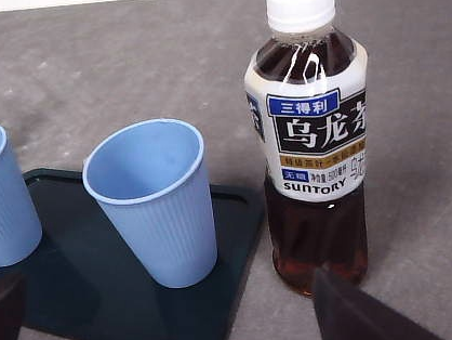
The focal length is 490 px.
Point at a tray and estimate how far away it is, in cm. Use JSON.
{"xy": [91, 295], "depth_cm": 38.0}
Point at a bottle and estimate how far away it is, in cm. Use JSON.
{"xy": [305, 77], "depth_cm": 22.6}
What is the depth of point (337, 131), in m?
0.238
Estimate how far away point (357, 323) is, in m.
0.097
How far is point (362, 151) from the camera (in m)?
0.258
